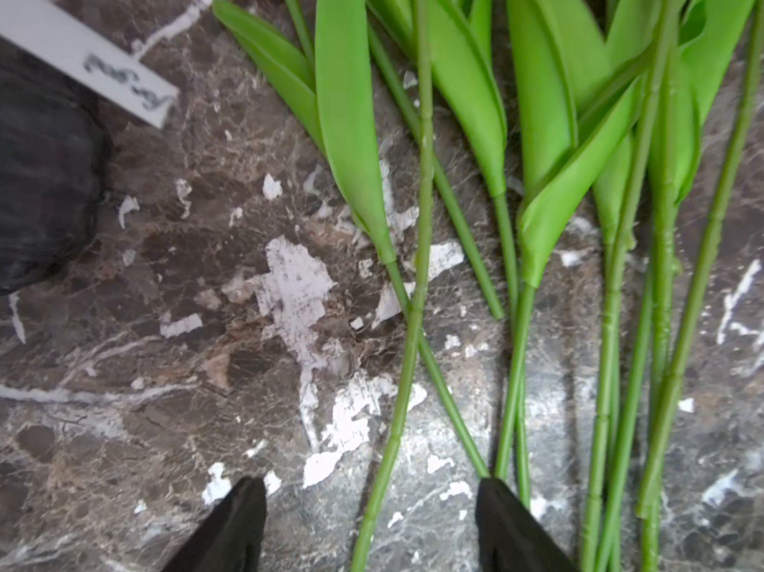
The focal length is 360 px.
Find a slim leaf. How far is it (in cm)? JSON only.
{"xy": [344, 91], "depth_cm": 12.8}
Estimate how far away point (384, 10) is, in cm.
13.4
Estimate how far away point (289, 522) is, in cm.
16.4
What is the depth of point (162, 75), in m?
0.149
